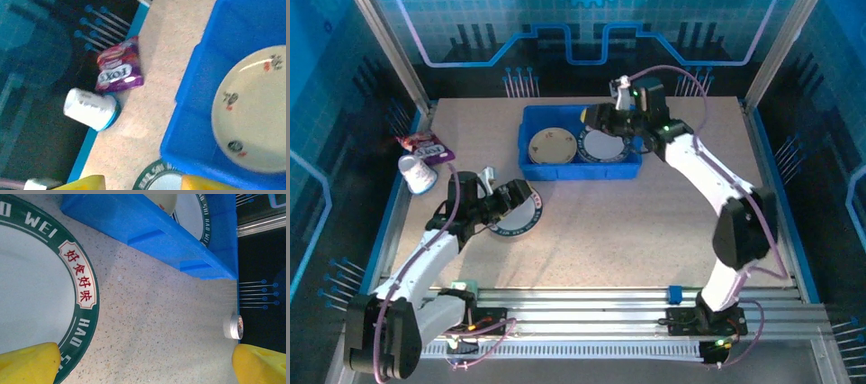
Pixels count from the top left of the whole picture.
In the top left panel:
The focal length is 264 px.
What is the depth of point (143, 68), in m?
0.63
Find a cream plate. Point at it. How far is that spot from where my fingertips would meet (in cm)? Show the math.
Where the fingertips would meet: at (143, 188), depth ≈ 9.3 cm
Cream plate: at (276, 105), depth ≈ 31.2 cm
Forward = object depth - fingertip depth = 31.2 - 9.3 = 21.9 cm
Right of the fingertips ≈ 16.2 cm
Down from the fingertips ≈ -1.7 cm
Total distance = √(forward² + right² + down²) = √(21.9² + 16.2² + (-1.7)²) = 27.3 cm
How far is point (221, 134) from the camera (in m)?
0.35
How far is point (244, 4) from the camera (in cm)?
34.4
